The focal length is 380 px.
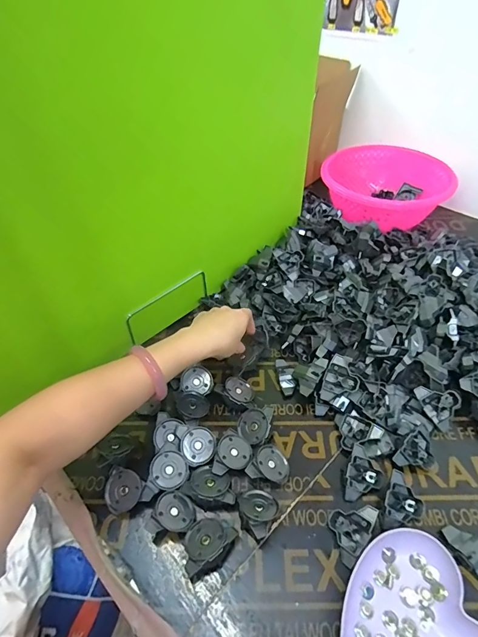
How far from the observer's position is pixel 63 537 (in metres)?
0.680

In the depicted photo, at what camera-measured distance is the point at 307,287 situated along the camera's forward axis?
2.119ft

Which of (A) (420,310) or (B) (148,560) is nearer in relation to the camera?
(B) (148,560)

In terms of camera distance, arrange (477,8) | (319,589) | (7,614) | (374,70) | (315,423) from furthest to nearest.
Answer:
(374,70), (477,8), (7,614), (315,423), (319,589)

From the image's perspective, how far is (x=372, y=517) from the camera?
392 mm

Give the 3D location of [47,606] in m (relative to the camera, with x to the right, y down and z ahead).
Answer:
(-0.315, 0.474, 0.622)

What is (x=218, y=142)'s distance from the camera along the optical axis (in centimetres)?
52.8

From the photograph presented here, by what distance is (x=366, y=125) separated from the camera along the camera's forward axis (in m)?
0.852

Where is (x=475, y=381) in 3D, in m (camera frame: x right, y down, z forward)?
(0.307, 0.082, 0.491)

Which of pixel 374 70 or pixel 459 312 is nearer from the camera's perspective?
pixel 459 312

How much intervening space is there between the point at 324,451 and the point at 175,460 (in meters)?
0.183

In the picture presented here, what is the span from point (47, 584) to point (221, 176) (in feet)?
2.235

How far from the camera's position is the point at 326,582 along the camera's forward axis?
14.83 inches

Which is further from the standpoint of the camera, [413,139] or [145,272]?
[413,139]

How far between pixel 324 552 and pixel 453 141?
803 millimetres

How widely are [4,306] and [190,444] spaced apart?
0.876 feet

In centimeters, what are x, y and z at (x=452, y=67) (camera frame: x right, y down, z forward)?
(40.4, -47.5, 71.4)

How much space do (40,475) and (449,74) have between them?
0.923 meters

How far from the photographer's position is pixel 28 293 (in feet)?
1.428

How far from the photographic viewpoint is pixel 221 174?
56.3cm

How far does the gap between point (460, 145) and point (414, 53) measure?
200 mm

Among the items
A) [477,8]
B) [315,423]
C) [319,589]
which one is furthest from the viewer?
[477,8]

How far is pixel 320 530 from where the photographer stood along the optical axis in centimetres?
41.0
